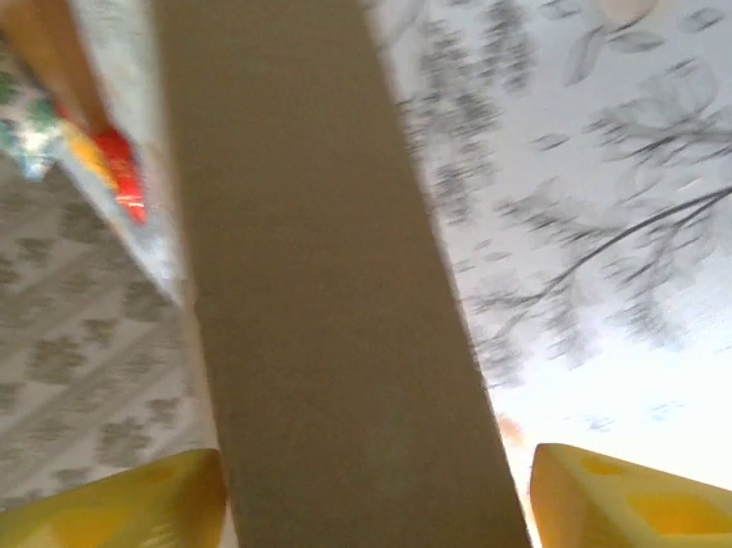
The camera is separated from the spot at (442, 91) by 10.9 centimetres.
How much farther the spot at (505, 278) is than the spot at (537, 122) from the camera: 3.5 centimetres.
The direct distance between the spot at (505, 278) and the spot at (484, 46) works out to 5.8 centimetres.
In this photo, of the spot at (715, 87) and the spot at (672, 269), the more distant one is the spot at (672, 269).
